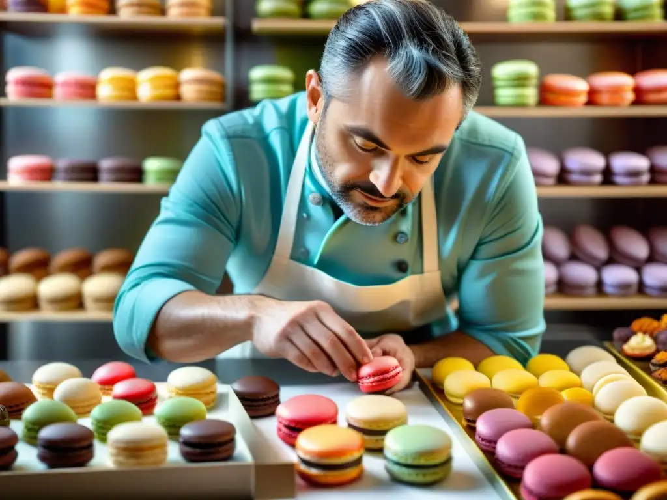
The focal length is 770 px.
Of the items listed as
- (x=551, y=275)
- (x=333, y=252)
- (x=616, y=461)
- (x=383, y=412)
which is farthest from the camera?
(x=551, y=275)

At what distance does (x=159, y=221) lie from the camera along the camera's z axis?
5.21 feet

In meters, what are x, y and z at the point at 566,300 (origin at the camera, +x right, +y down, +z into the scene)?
(1.02, 0.22, 3.34)

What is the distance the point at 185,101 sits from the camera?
337 centimetres

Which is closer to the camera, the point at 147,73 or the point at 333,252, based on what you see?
the point at 333,252

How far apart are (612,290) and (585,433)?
2.50 metres

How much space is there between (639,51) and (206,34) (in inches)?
81.3

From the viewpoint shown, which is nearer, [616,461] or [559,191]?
[616,461]

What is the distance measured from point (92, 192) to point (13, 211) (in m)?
0.40

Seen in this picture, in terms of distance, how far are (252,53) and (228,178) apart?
219 cm

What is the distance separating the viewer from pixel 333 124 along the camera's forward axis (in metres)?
1.33

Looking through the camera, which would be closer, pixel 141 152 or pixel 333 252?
pixel 333 252

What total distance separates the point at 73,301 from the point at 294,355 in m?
2.39

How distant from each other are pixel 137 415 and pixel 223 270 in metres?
0.56

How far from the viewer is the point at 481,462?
103 cm

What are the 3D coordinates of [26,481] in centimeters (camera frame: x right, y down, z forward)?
(-36, 27, 90)

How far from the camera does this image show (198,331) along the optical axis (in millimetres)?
1435

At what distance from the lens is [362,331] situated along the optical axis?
1.68 metres

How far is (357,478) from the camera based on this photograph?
3.31 feet

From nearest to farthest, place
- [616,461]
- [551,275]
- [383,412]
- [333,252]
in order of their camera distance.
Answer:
[616,461], [383,412], [333,252], [551,275]

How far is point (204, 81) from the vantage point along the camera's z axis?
11.0 ft

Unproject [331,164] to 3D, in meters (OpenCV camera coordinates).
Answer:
(0.00, -0.15, 1.37)

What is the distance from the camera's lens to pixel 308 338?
3.97ft
